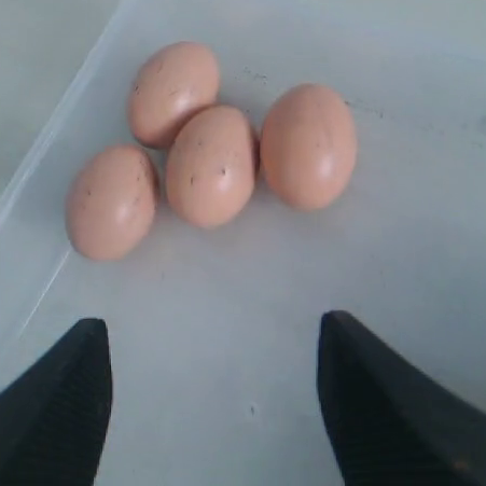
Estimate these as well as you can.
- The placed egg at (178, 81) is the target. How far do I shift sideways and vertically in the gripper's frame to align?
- 0.5 inches left, then 1.7 inches up
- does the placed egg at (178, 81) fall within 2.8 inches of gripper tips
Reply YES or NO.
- NO
